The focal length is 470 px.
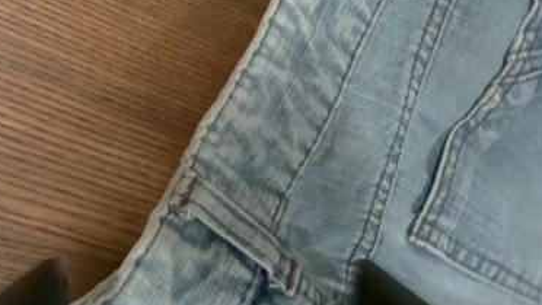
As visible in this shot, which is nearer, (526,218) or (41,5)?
(41,5)

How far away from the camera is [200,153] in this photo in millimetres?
172

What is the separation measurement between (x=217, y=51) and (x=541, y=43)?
15.4 cm

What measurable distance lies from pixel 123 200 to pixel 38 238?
3.1 cm

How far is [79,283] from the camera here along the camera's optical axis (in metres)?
0.17

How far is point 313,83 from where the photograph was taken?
0.18 m

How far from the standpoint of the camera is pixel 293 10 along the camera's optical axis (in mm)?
178

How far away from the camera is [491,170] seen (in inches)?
8.99

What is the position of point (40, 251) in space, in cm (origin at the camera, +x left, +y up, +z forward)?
(8.0, -3.4, 15.8)

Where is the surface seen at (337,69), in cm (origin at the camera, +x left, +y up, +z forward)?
(-2.5, 3.2, 18.6)

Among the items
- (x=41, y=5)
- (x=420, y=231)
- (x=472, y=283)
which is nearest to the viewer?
(x=41, y=5)

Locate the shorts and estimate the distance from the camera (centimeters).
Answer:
[445, 70], 20.8 centimeters

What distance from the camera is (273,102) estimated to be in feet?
0.58

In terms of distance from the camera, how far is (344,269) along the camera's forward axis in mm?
202

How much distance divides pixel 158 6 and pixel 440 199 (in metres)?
0.14

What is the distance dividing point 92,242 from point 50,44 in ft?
0.23

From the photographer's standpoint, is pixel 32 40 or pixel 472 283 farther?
pixel 472 283

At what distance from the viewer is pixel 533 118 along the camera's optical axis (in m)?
0.23
